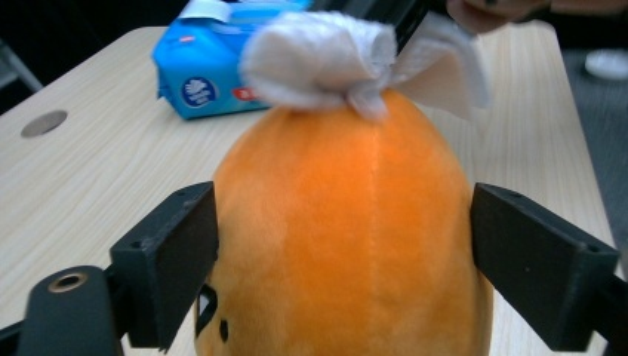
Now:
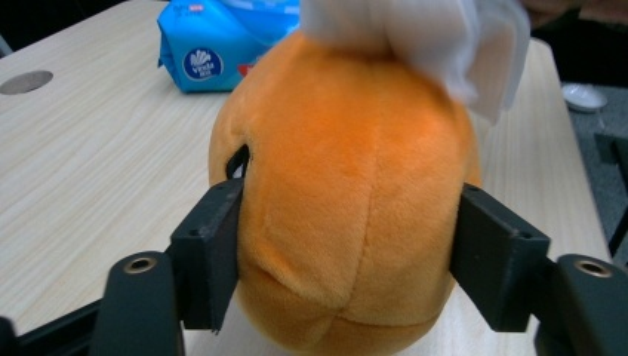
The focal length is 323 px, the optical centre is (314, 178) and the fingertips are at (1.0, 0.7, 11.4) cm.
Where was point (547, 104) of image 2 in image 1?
[550, 89]
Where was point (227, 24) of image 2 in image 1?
[216, 51]
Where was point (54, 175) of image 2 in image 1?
[70, 215]
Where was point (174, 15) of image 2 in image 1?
[166, 48]
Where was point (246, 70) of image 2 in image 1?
[240, 93]
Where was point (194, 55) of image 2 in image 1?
[189, 85]
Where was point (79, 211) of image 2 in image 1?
[93, 248]
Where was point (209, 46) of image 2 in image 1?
[202, 75]
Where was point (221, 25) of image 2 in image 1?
[211, 53]
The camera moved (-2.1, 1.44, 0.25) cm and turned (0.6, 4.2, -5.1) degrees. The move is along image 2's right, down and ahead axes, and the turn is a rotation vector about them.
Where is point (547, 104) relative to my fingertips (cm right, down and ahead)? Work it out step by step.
Match in image 1: (550, 89)
Lens distortion: small
Corrected for the turn = (550, 89) rotated by (-0.6, -4.2, 5.1) degrees = (521, 116)
Shift in x = 521 − 547 = -26 px
Pixels from centre = 521 − 314 = 207 px
Depth = (focal length × move right − pixels from centre × move ahead) / shift = (323 × (-2.1) − 207 × 0.25) / (-26) = (-678.3 − 51.75) / (-26) = -730.05 / (-26) = 28.1 cm
Right of the camera ≈ 20.5 cm
Down from the camera ≈ -6.5 cm
Offset = (right, down, depth) − fingertips = (20.5, -6.5, 28.1) − (1.0, 0.7, 11.4) = (19.5, -7.2, 16.7) cm
If I closed now, would that point be between the fingertips? no
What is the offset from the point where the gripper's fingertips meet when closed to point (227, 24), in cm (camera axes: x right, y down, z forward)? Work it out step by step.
Match in image 1: (216, 51)
Lens distortion: small
Corrected for the turn = (216, 51) rotated by (-0.6, -4.2, 5.1) degrees = (202, 42)
Shift in x = 202 − 227 = -25 px
Pixels from centre = 202 − 314 = -112 px
Depth = (focal length × move right − pixels from centre × move ahead) / shift = (323 × (-2.1) − (-112) × 0.25) / (-25) = (-678.3 − (-28)) / (-25) = -650.3 / (-25) = 26.0 cm
Right of the camera = (x − centre x) × depth / focal length = (227 − 314) × 26.0 / 323 = -7.0 cm
Down from the camera = (y − centre y) × depth / focal length = (24 − 178) × 26.0 / 323 = -12.4 cm
Offset = (right, down, depth) − fingertips = (-7.0, -12.4, 26.0) − (1.0, 0.7, 11.4) = (-8.0, -13.1, 14.6) cm
If I closed now, would that point be between the fingertips? no
